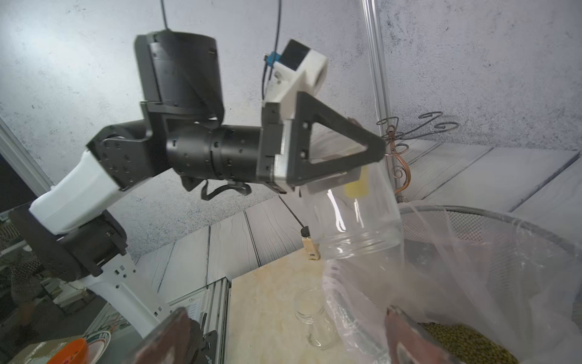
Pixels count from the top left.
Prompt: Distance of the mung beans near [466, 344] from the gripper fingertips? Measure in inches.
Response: 15.5 in, roughly.

